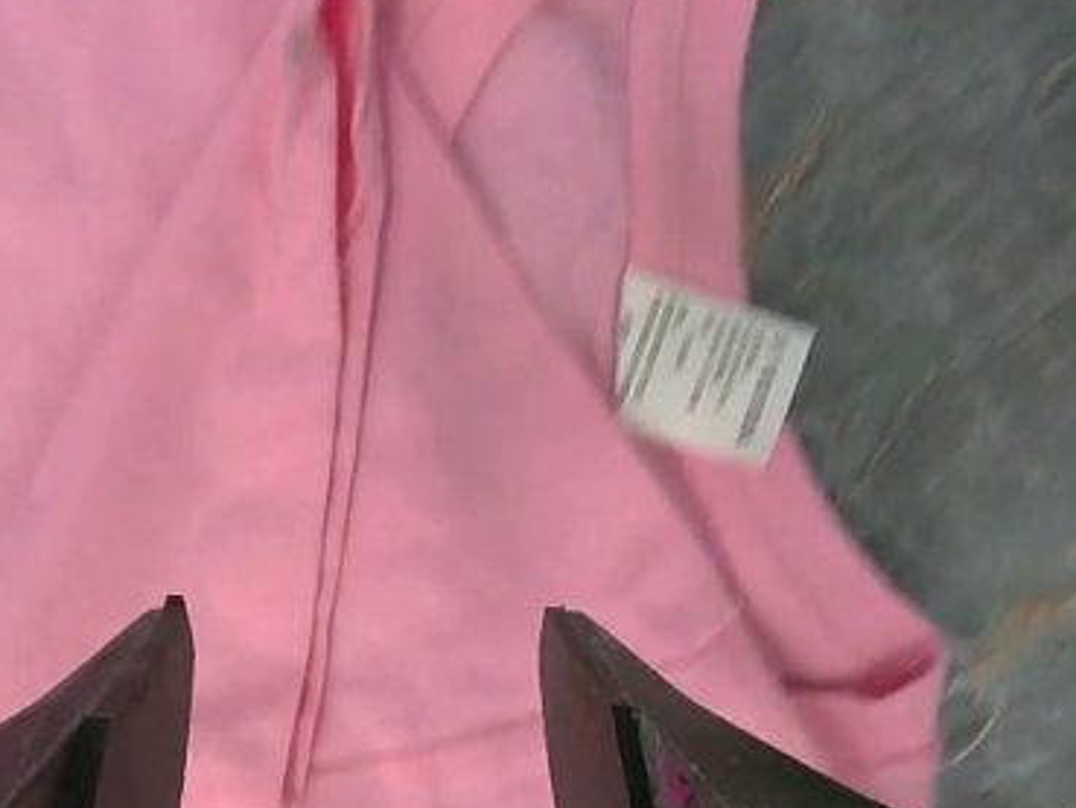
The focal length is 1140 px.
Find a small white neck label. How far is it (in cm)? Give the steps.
Pixel: (707, 363)
Opposite edges: (618, 346), (790, 400)
Size in pixels = √((790 − 618)² + (400 − 346)²) = 180 px
Actual size ≈ 3.7 cm
Depth = focal length × actual size ÷ size in pixels = 1140 × 3.7 ÷ 180 = 23.4 cm
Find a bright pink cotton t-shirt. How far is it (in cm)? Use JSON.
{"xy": [30, 208], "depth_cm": 25.1}
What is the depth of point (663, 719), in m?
0.102
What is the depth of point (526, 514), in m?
0.243
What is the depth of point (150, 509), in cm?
25.3
